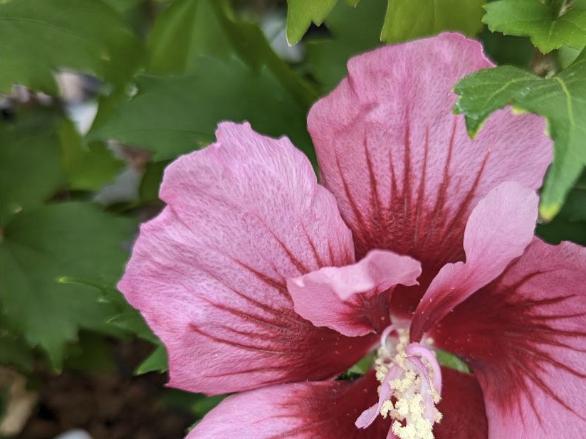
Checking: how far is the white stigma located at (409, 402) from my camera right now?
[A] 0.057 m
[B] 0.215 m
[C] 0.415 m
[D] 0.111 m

B

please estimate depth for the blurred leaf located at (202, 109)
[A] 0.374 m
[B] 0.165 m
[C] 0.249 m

C

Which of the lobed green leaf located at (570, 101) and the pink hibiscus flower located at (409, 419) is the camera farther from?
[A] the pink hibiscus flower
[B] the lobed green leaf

A

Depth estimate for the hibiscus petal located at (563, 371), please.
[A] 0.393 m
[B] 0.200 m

B

